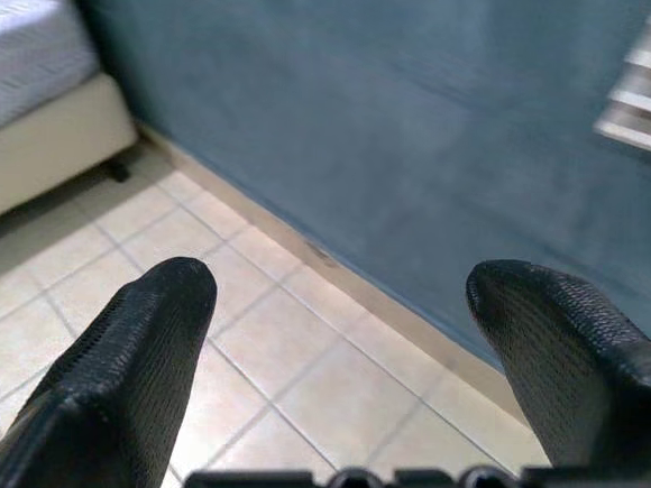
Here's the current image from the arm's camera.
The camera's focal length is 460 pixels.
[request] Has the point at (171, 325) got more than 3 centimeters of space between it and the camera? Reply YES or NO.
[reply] YES
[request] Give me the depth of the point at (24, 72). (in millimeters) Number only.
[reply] 937
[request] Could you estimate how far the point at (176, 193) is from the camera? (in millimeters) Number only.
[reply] 1181
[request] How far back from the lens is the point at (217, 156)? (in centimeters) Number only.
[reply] 104.4
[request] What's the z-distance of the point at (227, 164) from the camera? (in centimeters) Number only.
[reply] 102.8
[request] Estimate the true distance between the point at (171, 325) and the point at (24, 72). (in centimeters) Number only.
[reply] 111.9
